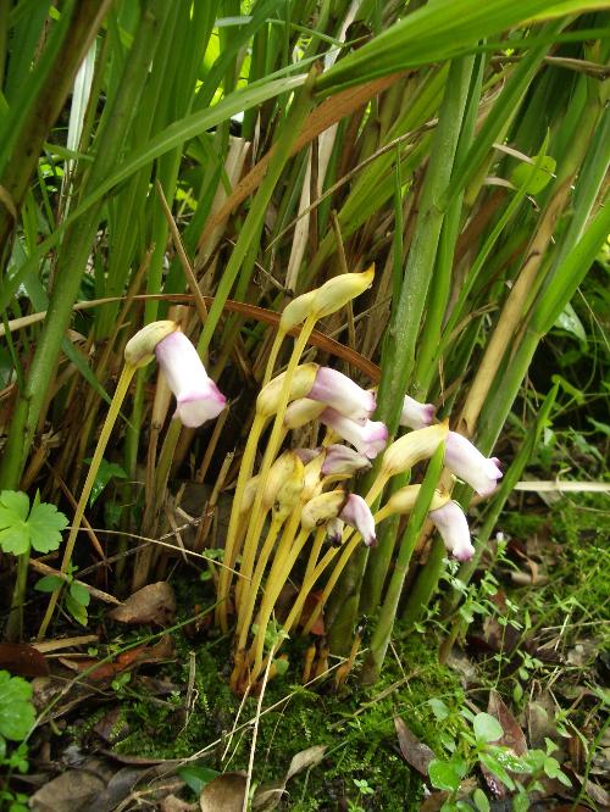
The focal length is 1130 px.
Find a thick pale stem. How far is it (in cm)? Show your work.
Location: (276, 434)
Endpoints: (247, 554), (308, 317)
Span in the image = sqrt((308 - 247)^2 + (554 - 317)^2) = 245 px
Real span: about 11.5 cm
Depth = focal length * real span / span in the image = 1130 * 11.5 / 245 = 53.0 cm
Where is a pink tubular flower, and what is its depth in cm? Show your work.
Location: (188, 381)
Endpoints: (167, 335), (208, 420)
Span in the image = sqrt((208 - 167)^2 + (420 - 335)^2) = 94 px
Real span: about 4.0 cm
Depth = focal length * real span / span in the image = 1130 * 4.0 / 94 = 48.1 cm
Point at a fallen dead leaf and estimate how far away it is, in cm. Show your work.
Location: (123, 660)
Endpoints: (67, 667), (172, 649)
Span in the image = sqrt((172 - 67)^2 + (667 - 649)^2) = 107 px
Real span: about 5.4 cm
Depth = focal length * real span / span in the image = 1130 * 5.4 / 107 = 57.0 cm
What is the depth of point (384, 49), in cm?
45.8
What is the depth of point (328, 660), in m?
0.615
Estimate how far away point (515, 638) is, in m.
0.720
